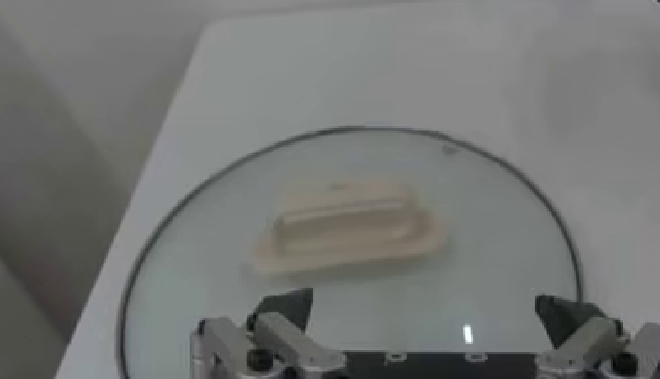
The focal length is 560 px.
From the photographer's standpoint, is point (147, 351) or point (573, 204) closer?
point (147, 351)

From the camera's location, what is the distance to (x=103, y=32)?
655 mm

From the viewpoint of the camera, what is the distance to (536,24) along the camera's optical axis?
1.830 feet

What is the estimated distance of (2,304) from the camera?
723 millimetres

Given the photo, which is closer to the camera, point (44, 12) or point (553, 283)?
point (553, 283)

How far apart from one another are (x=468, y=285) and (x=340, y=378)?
188 mm

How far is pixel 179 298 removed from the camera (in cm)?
34.8

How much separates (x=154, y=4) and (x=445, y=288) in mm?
483

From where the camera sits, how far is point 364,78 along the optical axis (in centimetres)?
51.6

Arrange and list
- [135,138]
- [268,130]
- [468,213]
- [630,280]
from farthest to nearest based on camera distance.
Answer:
[135,138] > [268,130] > [468,213] > [630,280]

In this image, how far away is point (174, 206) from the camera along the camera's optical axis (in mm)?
413

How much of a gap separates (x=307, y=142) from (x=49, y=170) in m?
0.492

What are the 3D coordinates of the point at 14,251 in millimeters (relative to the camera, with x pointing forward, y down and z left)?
(886, 91, 465)

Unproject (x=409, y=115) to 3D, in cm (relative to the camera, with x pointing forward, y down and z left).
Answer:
(46.5, -6.3, -6.9)

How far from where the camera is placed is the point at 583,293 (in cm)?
31.2

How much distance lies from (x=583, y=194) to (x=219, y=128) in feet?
0.980

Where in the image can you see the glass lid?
[428,309]

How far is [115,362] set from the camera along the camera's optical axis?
1.082 ft
